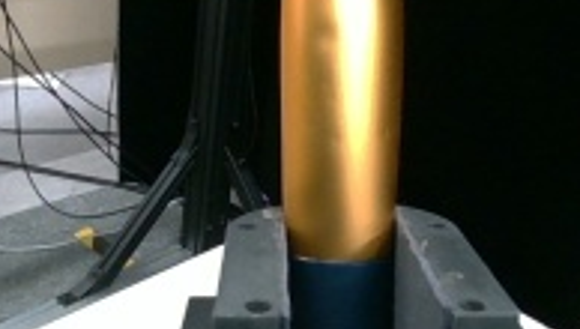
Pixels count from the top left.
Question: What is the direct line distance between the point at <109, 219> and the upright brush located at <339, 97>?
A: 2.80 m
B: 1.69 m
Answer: B

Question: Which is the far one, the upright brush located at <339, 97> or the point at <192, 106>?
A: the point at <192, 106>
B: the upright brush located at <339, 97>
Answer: A

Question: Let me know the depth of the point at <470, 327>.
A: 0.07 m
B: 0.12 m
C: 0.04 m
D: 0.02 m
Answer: A

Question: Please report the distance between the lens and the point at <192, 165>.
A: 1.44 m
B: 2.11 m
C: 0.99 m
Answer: A

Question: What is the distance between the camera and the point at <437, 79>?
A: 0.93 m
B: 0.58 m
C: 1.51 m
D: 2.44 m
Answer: A

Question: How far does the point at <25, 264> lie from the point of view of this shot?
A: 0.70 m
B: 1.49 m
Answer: B

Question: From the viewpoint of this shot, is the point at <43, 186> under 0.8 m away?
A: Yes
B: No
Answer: B

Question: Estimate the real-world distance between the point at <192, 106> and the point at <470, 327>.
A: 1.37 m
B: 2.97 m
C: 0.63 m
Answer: A

